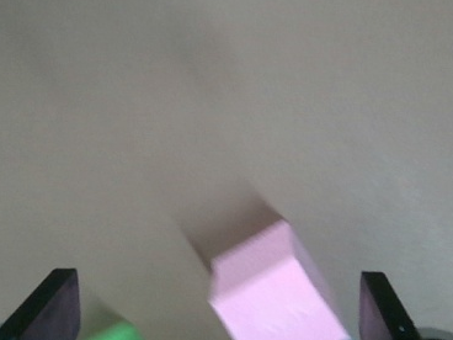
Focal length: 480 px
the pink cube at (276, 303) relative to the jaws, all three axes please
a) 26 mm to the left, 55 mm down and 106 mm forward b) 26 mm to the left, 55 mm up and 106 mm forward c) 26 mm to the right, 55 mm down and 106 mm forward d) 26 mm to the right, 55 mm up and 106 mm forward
c) 26 mm to the right, 55 mm down and 106 mm forward
